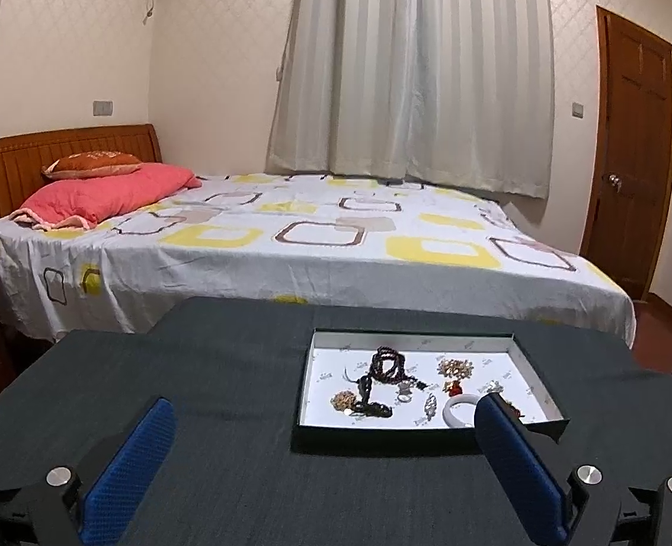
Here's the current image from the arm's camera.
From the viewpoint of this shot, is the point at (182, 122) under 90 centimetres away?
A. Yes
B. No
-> B.
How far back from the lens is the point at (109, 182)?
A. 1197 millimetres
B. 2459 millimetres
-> A.
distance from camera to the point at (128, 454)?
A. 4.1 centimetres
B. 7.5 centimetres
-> B.
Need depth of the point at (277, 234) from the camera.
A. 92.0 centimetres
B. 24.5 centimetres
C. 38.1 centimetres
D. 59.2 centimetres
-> A.
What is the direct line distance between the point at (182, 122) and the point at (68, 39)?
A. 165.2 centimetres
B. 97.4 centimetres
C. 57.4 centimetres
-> B.
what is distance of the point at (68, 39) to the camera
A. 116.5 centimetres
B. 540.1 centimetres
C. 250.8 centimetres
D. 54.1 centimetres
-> A.
